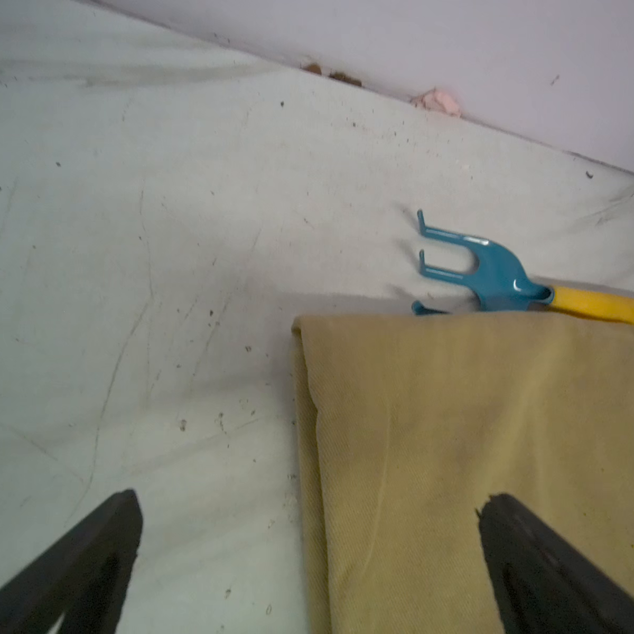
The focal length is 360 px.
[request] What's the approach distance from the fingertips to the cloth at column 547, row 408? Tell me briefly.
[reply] About 113 mm, forward only.
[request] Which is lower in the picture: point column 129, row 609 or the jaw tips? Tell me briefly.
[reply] Point column 129, row 609 is lower in the picture.
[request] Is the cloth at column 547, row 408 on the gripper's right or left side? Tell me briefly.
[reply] right
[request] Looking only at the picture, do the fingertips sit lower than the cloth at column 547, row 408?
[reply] Yes.
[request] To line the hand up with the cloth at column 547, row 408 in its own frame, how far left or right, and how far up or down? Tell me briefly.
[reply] Move 145 mm right and 64 mm down.
